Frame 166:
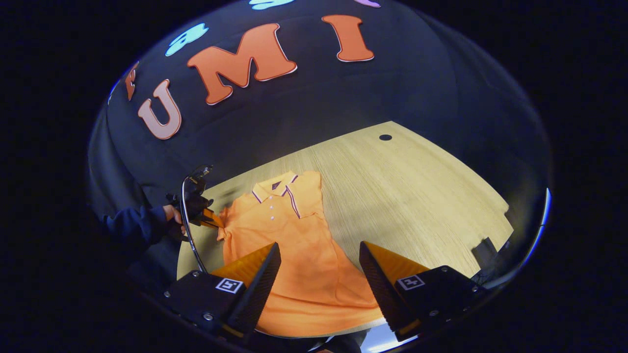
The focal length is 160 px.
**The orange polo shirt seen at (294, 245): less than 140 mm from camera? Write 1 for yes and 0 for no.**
0

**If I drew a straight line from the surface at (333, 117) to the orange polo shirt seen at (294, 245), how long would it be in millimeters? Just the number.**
558

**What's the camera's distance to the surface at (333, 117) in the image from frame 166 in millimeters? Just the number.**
607

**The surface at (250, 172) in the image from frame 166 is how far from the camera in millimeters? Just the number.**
674

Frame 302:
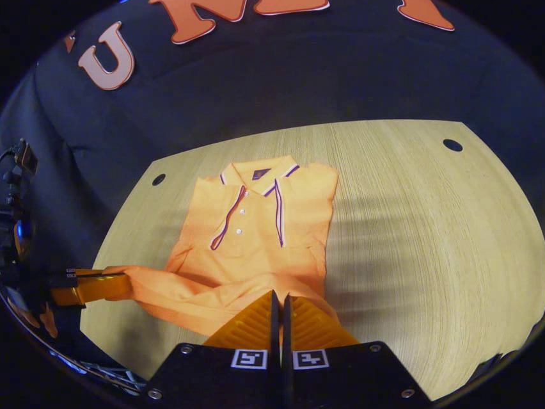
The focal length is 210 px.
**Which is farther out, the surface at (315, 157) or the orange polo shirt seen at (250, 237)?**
surface at (315, 157)

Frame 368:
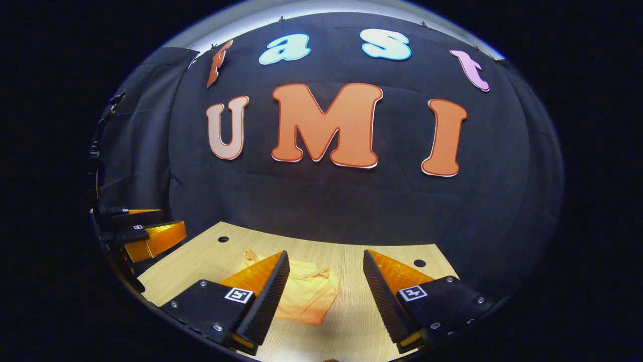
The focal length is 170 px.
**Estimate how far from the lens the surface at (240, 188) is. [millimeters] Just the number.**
627

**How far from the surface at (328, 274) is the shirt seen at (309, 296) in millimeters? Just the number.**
116

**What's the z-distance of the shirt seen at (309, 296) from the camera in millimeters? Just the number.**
344

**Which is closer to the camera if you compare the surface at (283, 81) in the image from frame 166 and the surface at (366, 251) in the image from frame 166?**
surface at (366, 251) in the image from frame 166

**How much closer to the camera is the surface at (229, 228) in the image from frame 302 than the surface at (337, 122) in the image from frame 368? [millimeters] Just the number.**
124

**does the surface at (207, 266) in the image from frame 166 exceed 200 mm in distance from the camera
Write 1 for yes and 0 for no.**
1

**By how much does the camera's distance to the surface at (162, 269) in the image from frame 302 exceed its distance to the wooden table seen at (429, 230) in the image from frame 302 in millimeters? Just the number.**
85

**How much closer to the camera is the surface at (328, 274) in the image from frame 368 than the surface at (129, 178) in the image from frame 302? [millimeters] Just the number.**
250

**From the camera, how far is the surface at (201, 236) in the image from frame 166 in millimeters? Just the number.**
428

